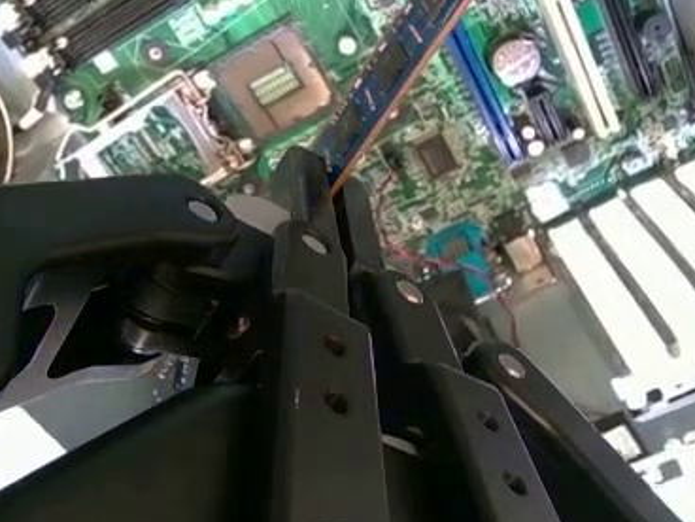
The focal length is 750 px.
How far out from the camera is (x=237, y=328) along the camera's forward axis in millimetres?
108

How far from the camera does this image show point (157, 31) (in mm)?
305

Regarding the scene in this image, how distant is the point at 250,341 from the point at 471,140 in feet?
0.862

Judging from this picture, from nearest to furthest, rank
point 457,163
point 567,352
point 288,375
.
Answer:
point 288,375
point 567,352
point 457,163

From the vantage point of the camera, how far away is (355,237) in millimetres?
135

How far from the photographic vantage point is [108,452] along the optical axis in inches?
2.71

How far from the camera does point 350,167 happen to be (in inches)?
5.85

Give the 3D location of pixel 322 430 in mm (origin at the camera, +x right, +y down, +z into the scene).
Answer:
(-3, 17, 76)

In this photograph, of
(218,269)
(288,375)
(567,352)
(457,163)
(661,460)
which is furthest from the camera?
(457,163)

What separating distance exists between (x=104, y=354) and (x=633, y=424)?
20.2cm

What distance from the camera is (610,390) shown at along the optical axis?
27.9 centimetres

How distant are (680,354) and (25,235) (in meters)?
0.252

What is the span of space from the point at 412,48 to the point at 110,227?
0.078 metres

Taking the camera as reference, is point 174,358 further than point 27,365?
Yes

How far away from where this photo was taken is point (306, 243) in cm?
11.8

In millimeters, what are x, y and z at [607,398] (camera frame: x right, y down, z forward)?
(92, 48, 276)

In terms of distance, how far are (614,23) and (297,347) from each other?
275 mm

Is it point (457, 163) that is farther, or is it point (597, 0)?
point (457, 163)

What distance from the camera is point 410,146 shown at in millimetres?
343

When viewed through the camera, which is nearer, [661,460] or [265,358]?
[265,358]

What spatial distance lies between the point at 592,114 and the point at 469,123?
0.169ft

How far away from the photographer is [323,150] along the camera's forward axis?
159 millimetres

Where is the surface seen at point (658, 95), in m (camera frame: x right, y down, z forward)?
(0.137, -0.074, 0.339)
